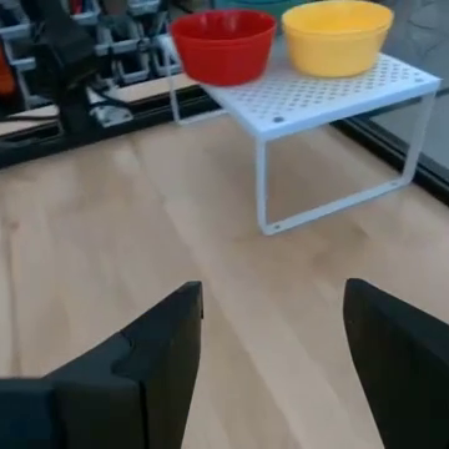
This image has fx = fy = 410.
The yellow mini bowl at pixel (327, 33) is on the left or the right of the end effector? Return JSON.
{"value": "right"}
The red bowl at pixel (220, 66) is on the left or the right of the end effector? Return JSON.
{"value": "left"}
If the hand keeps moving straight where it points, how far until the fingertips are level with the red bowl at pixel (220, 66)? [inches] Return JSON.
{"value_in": 14.5}
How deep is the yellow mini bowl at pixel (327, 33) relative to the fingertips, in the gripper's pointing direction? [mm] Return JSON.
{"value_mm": 350}
